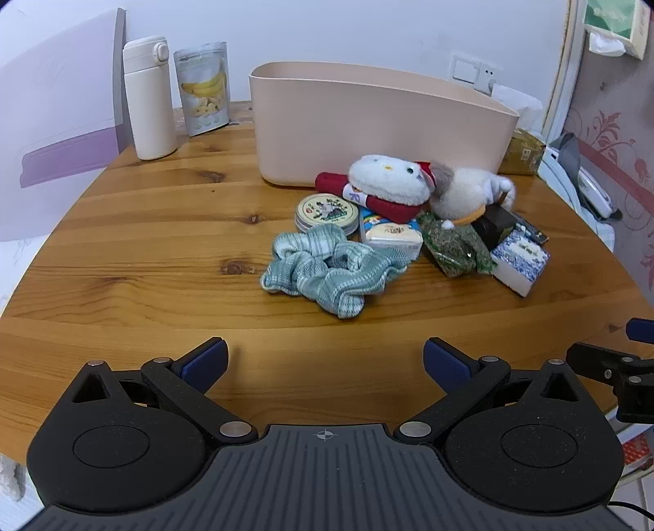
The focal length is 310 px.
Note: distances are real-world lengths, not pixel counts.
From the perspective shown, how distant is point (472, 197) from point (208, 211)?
24.1 centimetres

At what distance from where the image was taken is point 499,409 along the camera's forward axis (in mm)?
61

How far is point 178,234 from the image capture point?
249 mm

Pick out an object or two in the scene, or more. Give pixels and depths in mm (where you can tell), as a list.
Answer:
- teal checked cloth (327, 266)
- wooden table (143, 253): 229 mm
- green leaf packet (454, 245): 220 mm
- cream flask (149, 98): 306 mm
- blue-patterned box (519, 257): 224 mm
- fluffy white plush (470, 192): 229 mm

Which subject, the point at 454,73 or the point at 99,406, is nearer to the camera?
the point at 99,406

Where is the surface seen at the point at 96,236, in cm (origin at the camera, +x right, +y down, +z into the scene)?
(-23.0, -3.1, 24.2)

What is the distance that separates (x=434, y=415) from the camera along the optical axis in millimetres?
66

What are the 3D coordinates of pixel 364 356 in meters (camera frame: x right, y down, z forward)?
(0.024, 0.054, 0.178)

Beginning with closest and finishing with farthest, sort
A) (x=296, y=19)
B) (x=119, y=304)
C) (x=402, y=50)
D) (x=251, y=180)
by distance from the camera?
(x=119, y=304)
(x=251, y=180)
(x=296, y=19)
(x=402, y=50)

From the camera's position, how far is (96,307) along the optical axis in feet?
0.600

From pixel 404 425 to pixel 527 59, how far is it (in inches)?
38.43

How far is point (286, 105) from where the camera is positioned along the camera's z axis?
23.9cm

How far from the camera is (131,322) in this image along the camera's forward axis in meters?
0.179

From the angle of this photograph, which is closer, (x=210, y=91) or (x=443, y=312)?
(x=443, y=312)

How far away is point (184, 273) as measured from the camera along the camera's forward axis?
0.217 metres

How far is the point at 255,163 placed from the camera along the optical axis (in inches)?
14.12

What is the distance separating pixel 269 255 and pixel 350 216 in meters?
0.073

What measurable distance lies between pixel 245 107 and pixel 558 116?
90.9 centimetres
